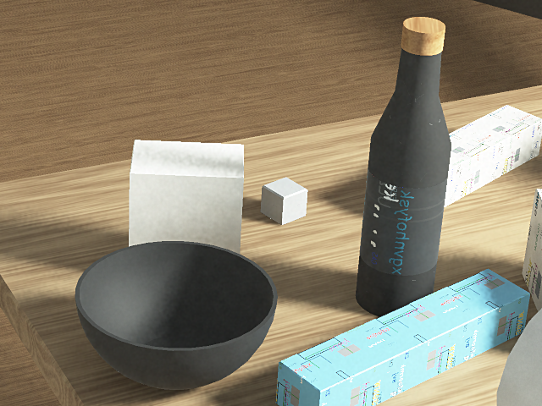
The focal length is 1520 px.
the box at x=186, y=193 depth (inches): 45.6
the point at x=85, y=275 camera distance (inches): 42.7
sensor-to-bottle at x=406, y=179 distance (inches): 43.6
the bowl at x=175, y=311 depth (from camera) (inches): 44.7
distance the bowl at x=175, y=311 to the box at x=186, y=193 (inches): 3.6
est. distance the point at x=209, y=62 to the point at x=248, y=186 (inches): 94.7
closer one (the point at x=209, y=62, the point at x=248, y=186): point at x=248, y=186
